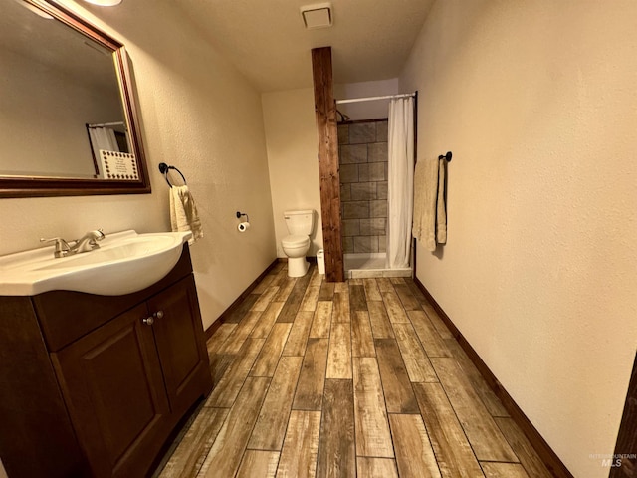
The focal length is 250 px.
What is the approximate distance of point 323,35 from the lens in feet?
6.73

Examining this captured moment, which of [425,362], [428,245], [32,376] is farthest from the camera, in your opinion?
[428,245]

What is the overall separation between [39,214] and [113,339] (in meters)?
0.55

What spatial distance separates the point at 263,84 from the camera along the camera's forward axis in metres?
2.89

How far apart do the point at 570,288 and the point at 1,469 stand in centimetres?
190

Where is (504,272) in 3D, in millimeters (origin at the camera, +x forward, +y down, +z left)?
(1124, 153, -850)

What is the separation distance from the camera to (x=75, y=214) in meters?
1.01

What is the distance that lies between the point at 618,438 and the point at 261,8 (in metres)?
2.55

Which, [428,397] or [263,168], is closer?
[428,397]

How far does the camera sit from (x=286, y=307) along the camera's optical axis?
7.30ft

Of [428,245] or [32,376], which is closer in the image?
[32,376]

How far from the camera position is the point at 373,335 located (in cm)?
174

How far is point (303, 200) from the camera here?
3.36m

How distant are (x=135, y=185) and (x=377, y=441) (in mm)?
1656

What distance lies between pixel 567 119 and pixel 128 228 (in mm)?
1831

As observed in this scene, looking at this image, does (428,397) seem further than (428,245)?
No

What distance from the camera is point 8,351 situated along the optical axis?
25.7 inches

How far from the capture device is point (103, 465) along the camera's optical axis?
73 centimetres

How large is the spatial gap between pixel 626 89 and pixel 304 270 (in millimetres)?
2674

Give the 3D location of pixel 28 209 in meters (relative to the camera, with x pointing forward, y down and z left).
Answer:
(0.86, -0.10, 1.02)

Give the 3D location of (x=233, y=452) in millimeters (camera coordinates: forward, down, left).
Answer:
(1014, 882, 352)

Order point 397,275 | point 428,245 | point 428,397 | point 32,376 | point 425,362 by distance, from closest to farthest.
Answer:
point 32,376
point 428,397
point 425,362
point 428,245
point 397,275

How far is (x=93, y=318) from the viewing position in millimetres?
734
